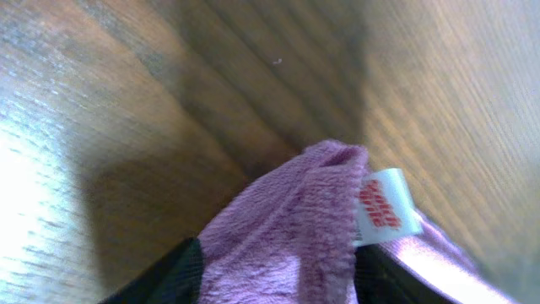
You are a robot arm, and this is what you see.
Input: Teleop check: in the wrist view, should I jog up or down to line up with the small white label, and how far, in centimetres? Positive means down.
Output: -1.2
Input: From the wrist camera, does the small white label show up left or right of the gripper?
Output: right
